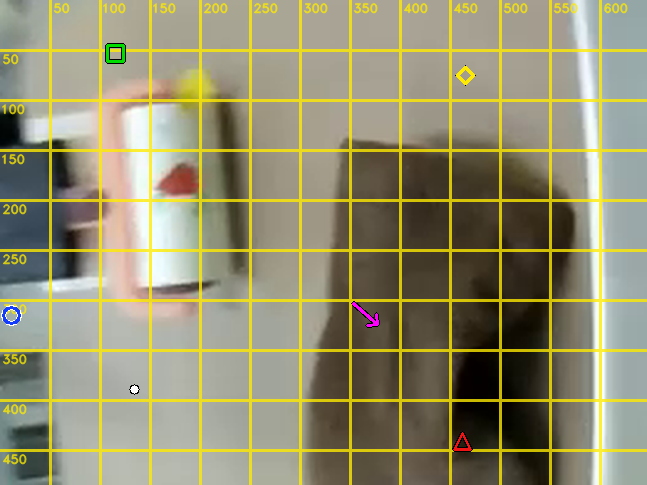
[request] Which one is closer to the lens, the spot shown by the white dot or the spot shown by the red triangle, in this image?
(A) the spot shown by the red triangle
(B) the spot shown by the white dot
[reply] A
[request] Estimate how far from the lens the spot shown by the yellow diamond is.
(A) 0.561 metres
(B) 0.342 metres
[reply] B
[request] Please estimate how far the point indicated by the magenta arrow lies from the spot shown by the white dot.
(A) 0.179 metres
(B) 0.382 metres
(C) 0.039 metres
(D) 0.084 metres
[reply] B
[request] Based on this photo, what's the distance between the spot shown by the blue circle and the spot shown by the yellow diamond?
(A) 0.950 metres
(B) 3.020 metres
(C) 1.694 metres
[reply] B
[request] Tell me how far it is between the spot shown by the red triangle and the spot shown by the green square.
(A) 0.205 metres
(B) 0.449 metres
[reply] B
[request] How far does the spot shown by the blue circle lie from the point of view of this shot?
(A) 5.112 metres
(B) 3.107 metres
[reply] B
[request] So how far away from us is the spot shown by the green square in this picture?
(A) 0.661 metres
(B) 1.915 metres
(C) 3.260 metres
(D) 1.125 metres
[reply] A
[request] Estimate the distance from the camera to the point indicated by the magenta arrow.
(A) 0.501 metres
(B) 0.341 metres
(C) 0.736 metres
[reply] B
